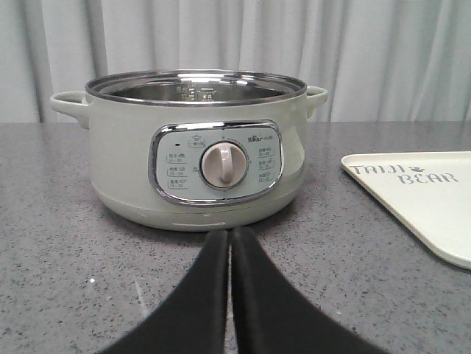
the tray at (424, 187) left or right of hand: right
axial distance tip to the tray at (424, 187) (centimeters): 31
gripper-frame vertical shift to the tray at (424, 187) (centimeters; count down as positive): 13
